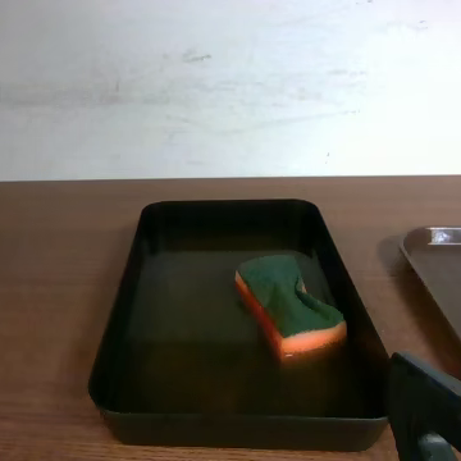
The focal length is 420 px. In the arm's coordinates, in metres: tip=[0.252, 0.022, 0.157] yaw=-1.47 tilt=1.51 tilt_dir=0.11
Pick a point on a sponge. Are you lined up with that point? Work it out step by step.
Sponge: at (302, 324)
Spot straight below the gripper: below the image
Offset right in the image ~ 0.082 m
Offset up in the image ~ 0.168 m
Image right, in the arm's axes = (cos(yaw), sin(yaw)) = (cos(-1.47), sin(-1.47)) = (0.101, -0.995)
Image up, in the arm's axes = (-sin(yaw), cos(yaw)) = (0.995, 0.101)
Move = offset right * image right + offset up * image up = 0.082 * (0.101, -0.995) + 0.168 * (0.995, 0.101) = (0.175, -0.065) m
New position = tip + move = (0.252, 0.022) + (0.175, -0.065) = (0.427, -0.043) m
Length of the move = sqrt(0.175**2 + (-0.065)**2) = 0.187 m
Lined up (within 0.02 m)? 0.187 >= 0.02, so no
